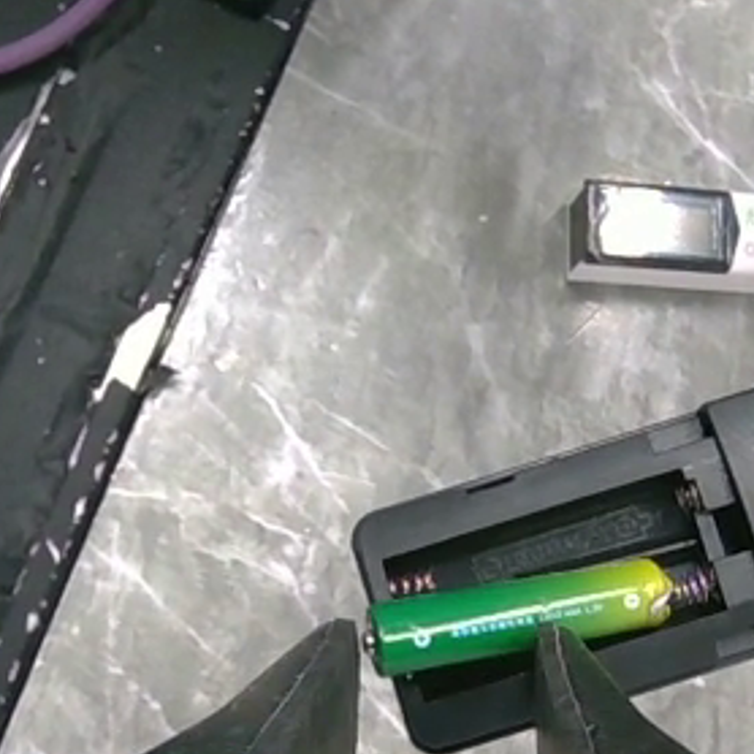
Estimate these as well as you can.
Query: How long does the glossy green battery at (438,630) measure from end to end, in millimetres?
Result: I make the glossy green battery at (438,630) about 44 millimetres.
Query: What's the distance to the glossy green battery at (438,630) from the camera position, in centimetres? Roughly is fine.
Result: 15 centimetres, roughly.
